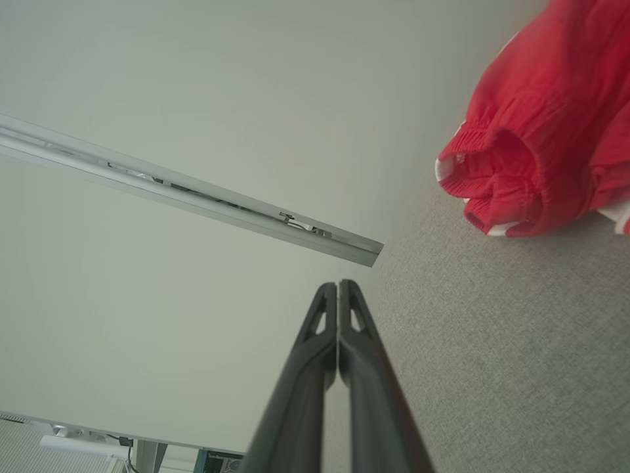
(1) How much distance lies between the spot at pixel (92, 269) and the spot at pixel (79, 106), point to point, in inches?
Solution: approximately 14.7 inches
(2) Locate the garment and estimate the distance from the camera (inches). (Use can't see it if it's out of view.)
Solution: (606, 125), 5.1 inches
